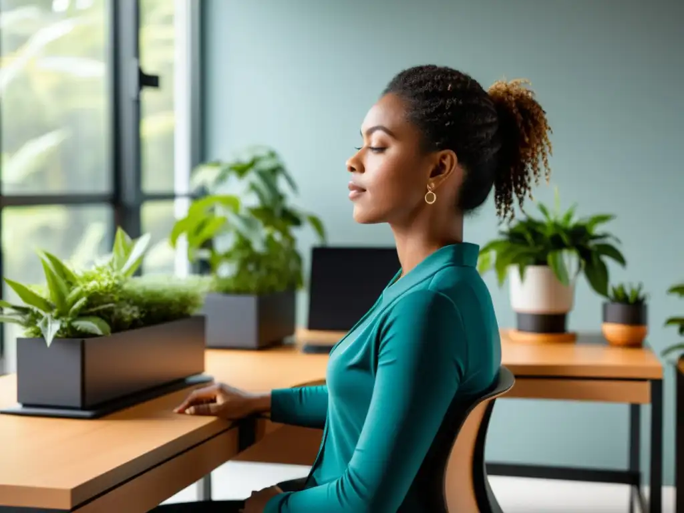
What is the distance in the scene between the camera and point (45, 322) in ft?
5.92

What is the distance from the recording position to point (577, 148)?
374 cm

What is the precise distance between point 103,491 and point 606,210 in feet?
9.14

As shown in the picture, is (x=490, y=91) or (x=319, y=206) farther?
(x=319, y=206)

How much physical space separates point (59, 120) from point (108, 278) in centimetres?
133

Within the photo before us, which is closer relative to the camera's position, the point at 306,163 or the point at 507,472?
the point at 507,472

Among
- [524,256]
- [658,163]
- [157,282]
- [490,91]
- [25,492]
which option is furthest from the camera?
[658,163]

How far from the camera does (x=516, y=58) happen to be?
3.75 meters

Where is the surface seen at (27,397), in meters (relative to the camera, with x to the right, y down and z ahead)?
(-0.63, 0.28, 1.83)

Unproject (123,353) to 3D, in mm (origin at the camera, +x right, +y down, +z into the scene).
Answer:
(-451, 201, 1895)

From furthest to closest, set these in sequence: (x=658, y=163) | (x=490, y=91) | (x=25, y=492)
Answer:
(x=658, y=163), (x=490, y=91), (x=25, y=492)

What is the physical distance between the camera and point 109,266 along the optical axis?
2.03 metres

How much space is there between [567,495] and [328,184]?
161cm

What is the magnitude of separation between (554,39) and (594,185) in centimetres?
62

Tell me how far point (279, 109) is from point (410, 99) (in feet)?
8.17

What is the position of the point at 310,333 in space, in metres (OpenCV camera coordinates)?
(-0.11, 0.27, 3.18)

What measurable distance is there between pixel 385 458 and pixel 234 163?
85.6 inches

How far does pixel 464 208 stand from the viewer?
1552mm

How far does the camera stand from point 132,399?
76.2 inches

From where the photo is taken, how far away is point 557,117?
3.75 m

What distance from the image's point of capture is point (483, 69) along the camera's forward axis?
12.4 feet

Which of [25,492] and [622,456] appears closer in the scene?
[25,492]

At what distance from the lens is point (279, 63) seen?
155 inches
